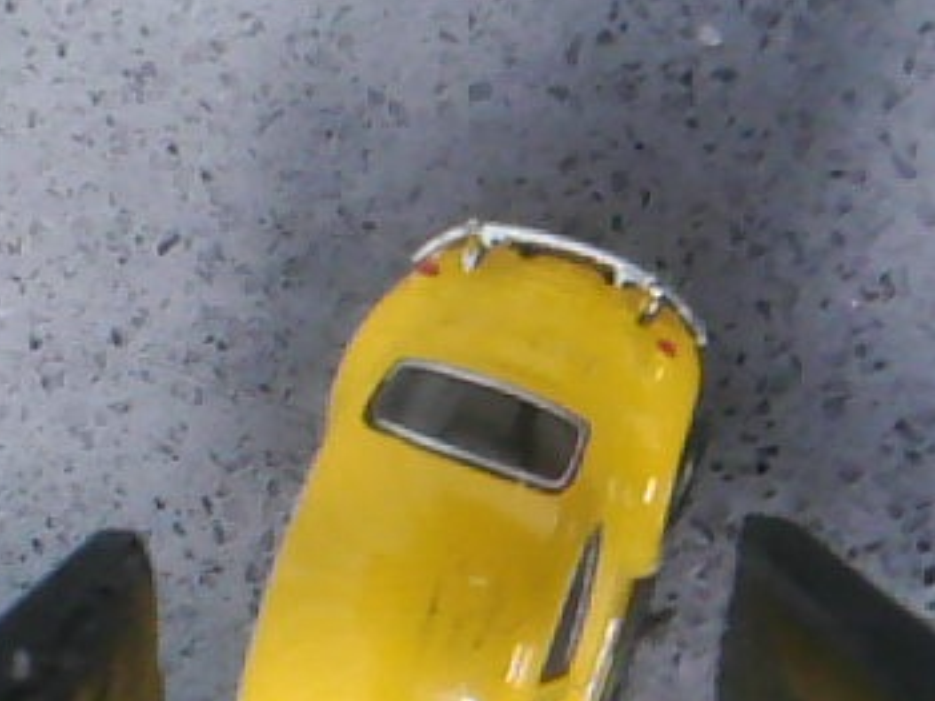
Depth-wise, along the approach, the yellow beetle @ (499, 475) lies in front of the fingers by 3.0 centimeters.
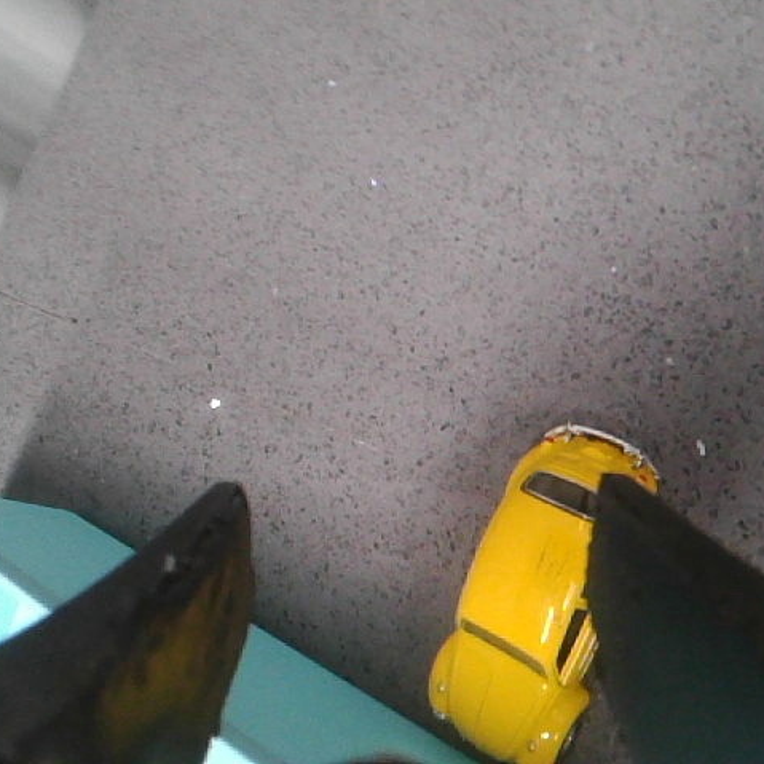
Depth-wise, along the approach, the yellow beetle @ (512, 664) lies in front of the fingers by 8.8 centimeters.
